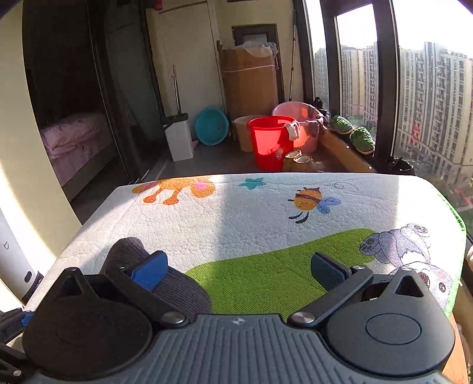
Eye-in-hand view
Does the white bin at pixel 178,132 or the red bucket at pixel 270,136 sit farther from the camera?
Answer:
I'd go with the white bin.
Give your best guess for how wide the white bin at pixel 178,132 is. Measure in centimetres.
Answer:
Approximately 20.9 centimetres.
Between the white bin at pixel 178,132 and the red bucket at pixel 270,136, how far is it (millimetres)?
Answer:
Roughly 819 millimetres.
